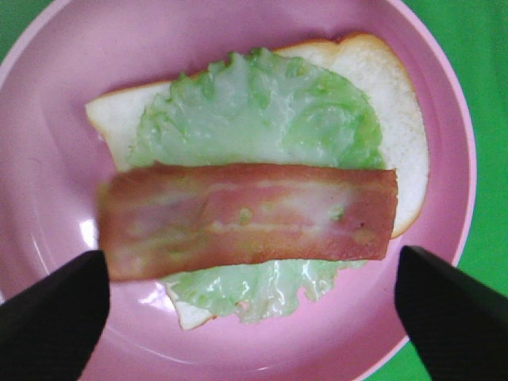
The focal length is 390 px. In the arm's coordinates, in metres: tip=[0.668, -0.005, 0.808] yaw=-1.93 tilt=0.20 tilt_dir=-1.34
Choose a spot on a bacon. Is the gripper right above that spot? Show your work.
Bacon: at (171, 218)
Where the gripper would land: (232, 223)
Offset right in the picture ≈ -0.024 m
Offset up in the picture ≈ 0.004 m
Picture right, in the arm's axes = (cos(yaw), sin(yaw)) = (cos(-1.93), sin(-1.93)) = (-0.352, -0.936)
Picture up, in the arm's axes = (-sin(yaw), cos(yaw)) = (0.936, -0.352)
Move = offset right * picture right + offset up * picture up = -0.024 * (-0.352, -0.936) + 0.004 * (0.936, -0.352) = (0.012, 0.021) m
Goal = tip + move = (0.668, -0.005) + (0.012, 0.021) = (0.680, 0.016) m
Length of the move = sqrt(0.012^2 + 0.021^2) = 0.024 m
Lined up (within 0.02 m)? 0.024 >= 0.02, so no
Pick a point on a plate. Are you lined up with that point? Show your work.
Plate: at (83, 49)
Where the gripper would land: (232, 223)
Offset right in the picture ≈ -0.057 m
Offset up in the picture ≈ 0.068 m
Picture right, in the arm's axes = (cos(yaw), sin(yaw)) = (cos(-1.93), sin(-1.93)) = (-0.352, -0.936)
Picture up, in the arm's axes = (-sin(yaw), cos(yaw)) = (0.936, -0.352)
Move = offset right * picture right + offset up * picture up = -0.057 * (-0.352, -0.936) + 0.068 * (0.936, -0.352) = (0.084, 0.029) m
Goal = tip + move = (0.668, -0.005) + (0.084, 0.029) = (0.752, 0.024) m
Length of the move = sqrt(0.084^2 + 0.029^2) = 0.089 m
Lined up (within 0.02 m)? 0.089 >= 0.02, so no
